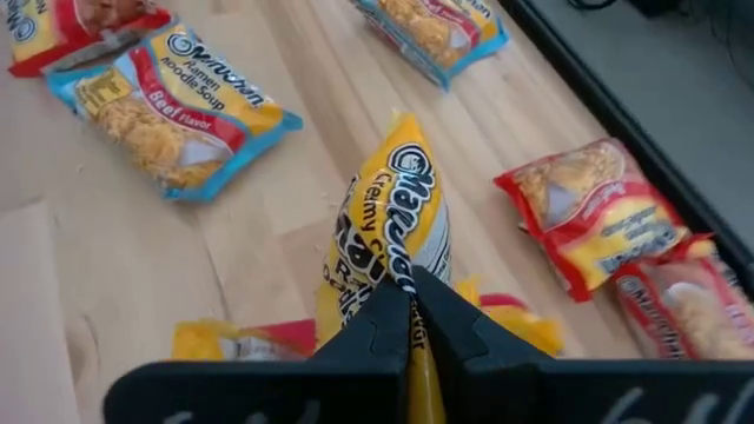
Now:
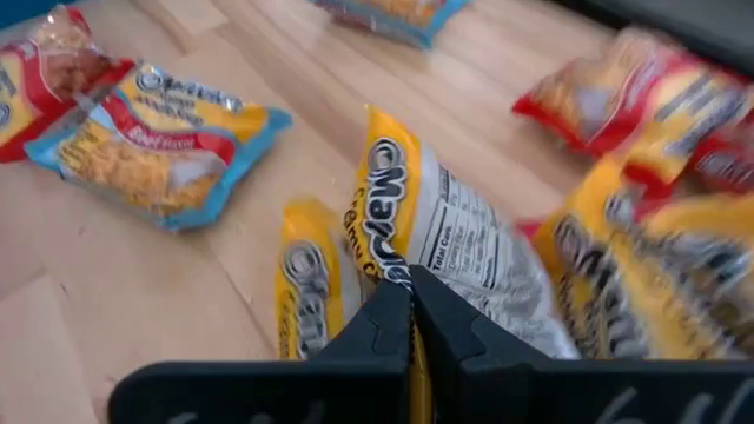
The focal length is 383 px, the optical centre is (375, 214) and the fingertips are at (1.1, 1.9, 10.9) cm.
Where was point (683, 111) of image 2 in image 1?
[623, 234]
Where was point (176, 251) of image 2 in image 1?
[168, 218]
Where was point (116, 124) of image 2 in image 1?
[139, 80]
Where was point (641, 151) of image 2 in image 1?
[581, 255]
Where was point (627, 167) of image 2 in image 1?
[566, 264]
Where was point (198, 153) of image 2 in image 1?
[211, 138]
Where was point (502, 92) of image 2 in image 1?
[494, 157]
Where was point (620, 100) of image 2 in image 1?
[581, 206]
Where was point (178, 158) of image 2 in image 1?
[191, 137]
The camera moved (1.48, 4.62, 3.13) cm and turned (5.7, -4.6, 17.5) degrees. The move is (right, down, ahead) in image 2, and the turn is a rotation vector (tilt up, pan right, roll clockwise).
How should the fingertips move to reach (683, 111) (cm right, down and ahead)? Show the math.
Match in image 1: (623, 234)
Lens distortion: small
Corrected for the turn = (623, 234) rotated by (-5.7, 4.6, -17.5) degrees = (669, 189)
Parallax in y = 189 - 111 = 78 px
Pixels from centre = 189 - 214 = -25 px
Depth = (focal length * move down - pixels from centre * move ahead) / parallax = (383 * 4.62 - (-25) * 3.13) / 78 = (1769.46 - (-78.25)) / 78 = 1847.71 / 78 = 23.7 cm
Right of the camera ~ 19.4 cm
Down from the camera ~ -6.5 cm
Offset = (right, down, depth) - fingertips = (19.4, -6.5, 23.7) - (1.1, 1.9, 10.9) = (18.3, -8.4, 12.8) cm
If I closed now, would that point be between the fingertips? no
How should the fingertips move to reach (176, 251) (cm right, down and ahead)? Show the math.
Match in image 1: (168, 218)
Lens distortion: small
Corrected for the turn = (168, 218) rotated by (-5.7, 4.6, -17.5) degrees = (219, 311)
Parallax in y = 311 - 251 = 60 px
Pixels from centre = 311 - 214 = 97 px
Depth = (focal length * move down - pixels from centre * move ahead) / parallax = (383 * 4.62 - 97 * 3.13) / 60 = (1769.46 - 303.61) / 60 = 1465.85 / 60 = 24.4 cm
Right of the camera = (x - centre x) * depth / focal length = (176 - 375) * 24.4 / 383 = -12.7 cm
Down from the camera = (y - centre y) * depth / focal length = (251 - 214) * 24.4 / 383 = 2.4 cm
Offset = (right, down, depth) - fingertips = (-12.7, 2.4, 24.4) - (1.1, 1.9, 10.9) = (-13.8, 0.5, 13.5) cm
If I closed now, would that point be between the fingertips? no
